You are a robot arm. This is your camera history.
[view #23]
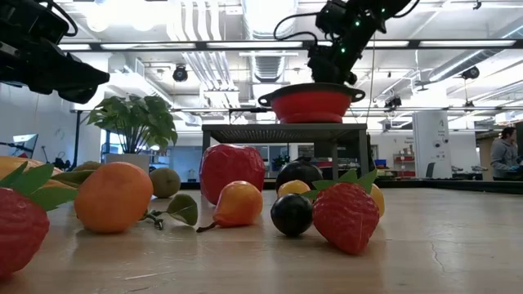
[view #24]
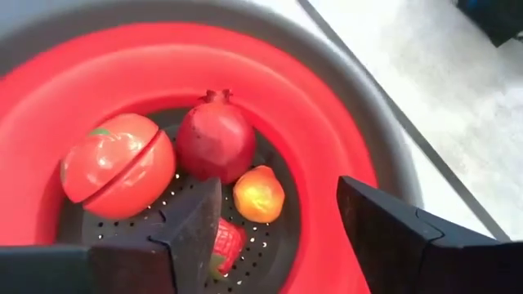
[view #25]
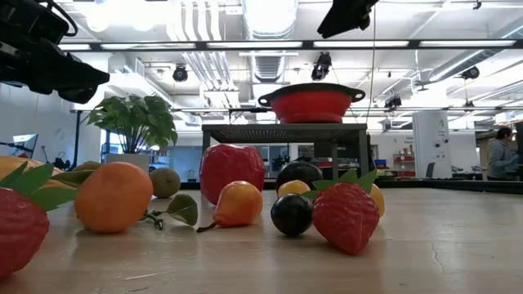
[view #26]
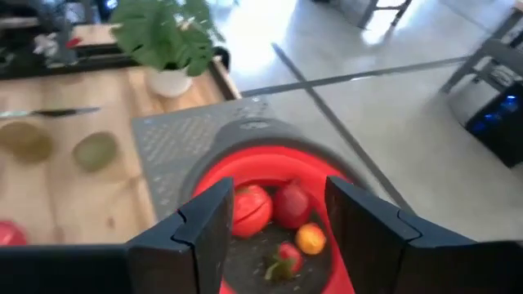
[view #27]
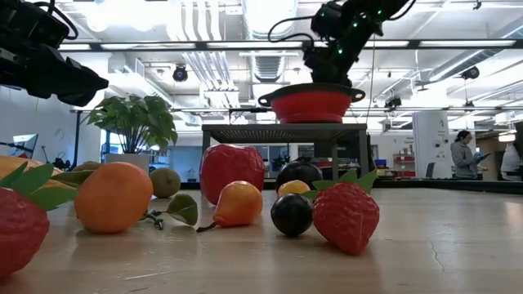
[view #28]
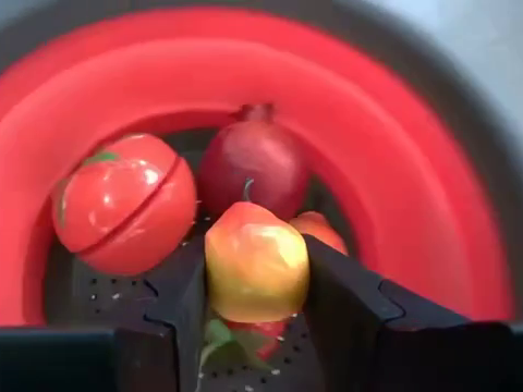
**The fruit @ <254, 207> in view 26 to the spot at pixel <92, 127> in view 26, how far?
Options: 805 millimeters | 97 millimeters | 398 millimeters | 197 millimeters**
398 millimeters

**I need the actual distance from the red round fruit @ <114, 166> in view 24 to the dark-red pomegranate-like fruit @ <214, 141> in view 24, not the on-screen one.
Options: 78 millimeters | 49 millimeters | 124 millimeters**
49 millimeters

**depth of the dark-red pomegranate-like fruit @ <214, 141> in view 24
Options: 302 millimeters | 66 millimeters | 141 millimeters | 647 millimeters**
141 millimeters

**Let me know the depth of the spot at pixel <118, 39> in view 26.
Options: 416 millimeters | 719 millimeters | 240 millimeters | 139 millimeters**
416 millimeters

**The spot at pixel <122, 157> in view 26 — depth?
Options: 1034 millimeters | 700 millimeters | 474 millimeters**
474 millimeters

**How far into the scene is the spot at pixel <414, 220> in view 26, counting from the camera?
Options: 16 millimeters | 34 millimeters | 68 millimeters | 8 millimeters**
68 millimeters

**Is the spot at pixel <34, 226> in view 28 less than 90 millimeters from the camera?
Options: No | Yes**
No

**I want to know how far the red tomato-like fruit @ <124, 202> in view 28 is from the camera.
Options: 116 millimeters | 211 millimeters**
116 millimeters

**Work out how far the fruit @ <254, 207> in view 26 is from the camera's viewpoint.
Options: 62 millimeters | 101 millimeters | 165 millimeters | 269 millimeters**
269 millimeters

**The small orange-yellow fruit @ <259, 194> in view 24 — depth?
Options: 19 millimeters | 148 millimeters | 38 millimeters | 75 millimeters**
148 millimeters

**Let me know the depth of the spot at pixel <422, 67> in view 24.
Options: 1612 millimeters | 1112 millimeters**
1612 millimeters

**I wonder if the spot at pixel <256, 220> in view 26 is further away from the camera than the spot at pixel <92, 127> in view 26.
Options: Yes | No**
No

